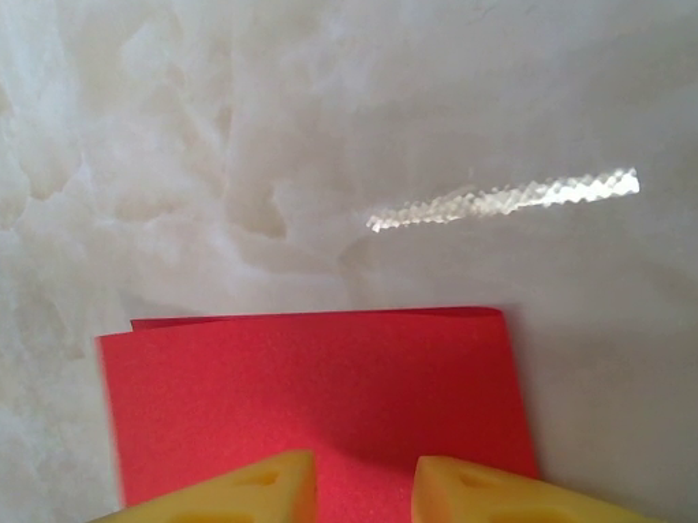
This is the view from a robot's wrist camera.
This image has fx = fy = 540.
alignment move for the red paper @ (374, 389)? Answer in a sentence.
Shift it 0mm to the right and 14mm up.

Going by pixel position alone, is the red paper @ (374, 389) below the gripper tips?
No.

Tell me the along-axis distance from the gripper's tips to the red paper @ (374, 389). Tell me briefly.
About 6mm along the axis.

